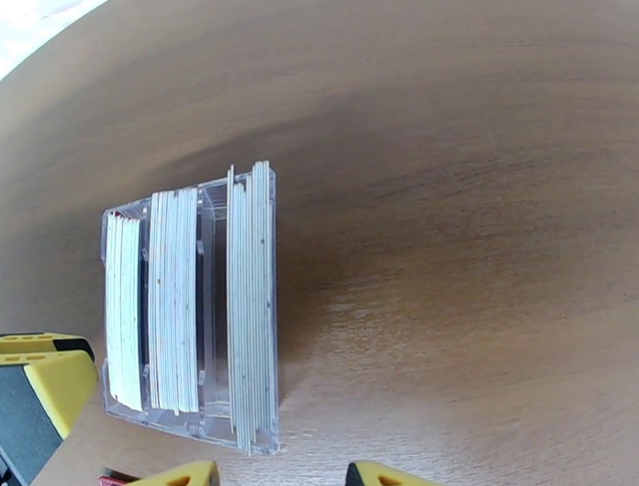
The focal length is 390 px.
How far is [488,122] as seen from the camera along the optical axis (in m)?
0.19

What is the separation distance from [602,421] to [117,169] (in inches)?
13.59

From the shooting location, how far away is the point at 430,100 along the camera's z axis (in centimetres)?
19.9

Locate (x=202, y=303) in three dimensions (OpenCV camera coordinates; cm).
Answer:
(-4.4, 2.3, 14.1)

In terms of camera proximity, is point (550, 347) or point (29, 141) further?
point (29, 141)

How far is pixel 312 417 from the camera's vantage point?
0.18 meters

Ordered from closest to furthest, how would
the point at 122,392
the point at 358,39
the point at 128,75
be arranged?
the point at 122,392
the point at 358,39
the point at 128,75

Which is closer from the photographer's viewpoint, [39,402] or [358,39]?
[39,402]

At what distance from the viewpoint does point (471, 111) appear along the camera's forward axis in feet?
0.63

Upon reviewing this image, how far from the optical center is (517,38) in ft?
0.64

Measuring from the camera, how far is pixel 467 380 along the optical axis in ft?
0.57

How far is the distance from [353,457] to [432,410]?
0.159 feet

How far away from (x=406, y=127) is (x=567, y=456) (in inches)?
8.07

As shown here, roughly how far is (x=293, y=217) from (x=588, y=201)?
0.550 ft

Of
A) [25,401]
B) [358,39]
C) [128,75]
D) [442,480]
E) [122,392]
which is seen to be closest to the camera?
[25,401]

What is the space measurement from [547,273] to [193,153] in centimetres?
21.2

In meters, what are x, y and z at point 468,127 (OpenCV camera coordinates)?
(0.082, -0.064, 0.192)

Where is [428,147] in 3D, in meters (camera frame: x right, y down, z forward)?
(0.058, -0.051, 0.195)

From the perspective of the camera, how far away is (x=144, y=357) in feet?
0.49

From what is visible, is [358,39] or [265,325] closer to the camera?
[265,325]

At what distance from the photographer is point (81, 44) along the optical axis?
275 mm

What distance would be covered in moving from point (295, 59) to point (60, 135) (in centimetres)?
20.3

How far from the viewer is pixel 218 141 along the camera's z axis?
0.723 feet
